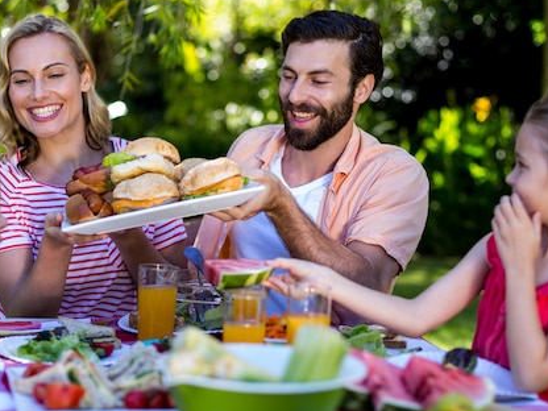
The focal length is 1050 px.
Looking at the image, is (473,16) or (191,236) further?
(473,16)

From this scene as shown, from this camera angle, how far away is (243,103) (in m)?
15.2

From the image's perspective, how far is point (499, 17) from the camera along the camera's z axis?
44.5 ft

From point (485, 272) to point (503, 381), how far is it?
488mm

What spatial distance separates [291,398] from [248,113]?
43.7 feet

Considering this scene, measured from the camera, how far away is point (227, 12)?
64.3ft

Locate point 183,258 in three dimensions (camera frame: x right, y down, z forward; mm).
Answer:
(-341, 202, 3954)

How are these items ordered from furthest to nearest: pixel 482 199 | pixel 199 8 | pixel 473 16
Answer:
pixel 473 16 > pixel 482 199 > pixel 199 8

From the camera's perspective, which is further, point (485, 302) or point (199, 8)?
point (199, 8)

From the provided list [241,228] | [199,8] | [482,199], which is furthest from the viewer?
[482,199]

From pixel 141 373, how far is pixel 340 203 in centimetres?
176

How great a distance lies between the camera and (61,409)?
2.03 metres

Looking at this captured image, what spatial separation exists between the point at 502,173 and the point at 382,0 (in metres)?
3.88

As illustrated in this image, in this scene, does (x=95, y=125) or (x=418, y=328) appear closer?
(x=418, y=328)

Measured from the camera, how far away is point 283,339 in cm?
272

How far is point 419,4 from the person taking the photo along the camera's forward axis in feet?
39.8

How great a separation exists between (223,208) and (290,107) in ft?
3.00

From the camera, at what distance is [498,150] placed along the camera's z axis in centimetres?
1186

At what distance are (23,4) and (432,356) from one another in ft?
10.2

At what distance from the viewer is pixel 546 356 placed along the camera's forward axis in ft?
7.97

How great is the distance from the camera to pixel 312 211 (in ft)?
12.7

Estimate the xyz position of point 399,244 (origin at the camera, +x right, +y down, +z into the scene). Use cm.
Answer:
(44, 14, 369)

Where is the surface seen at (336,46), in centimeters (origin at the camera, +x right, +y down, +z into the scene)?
(23, -59, 390)
